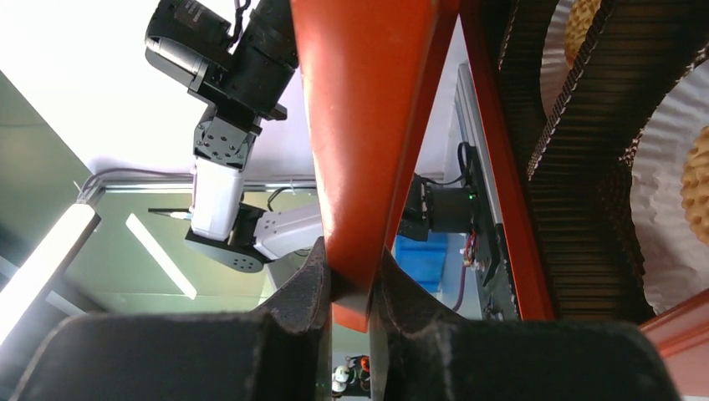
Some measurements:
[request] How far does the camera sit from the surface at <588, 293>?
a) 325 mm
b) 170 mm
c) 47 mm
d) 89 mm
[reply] b)
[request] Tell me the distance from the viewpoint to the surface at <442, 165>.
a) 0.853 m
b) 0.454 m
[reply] a)
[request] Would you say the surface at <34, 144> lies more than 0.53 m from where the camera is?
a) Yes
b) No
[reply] a)
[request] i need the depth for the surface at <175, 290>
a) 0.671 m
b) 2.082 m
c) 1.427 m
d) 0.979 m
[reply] b)
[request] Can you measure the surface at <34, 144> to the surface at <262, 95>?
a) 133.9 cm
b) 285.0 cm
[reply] a)
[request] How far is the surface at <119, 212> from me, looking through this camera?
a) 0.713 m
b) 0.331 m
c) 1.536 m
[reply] c)
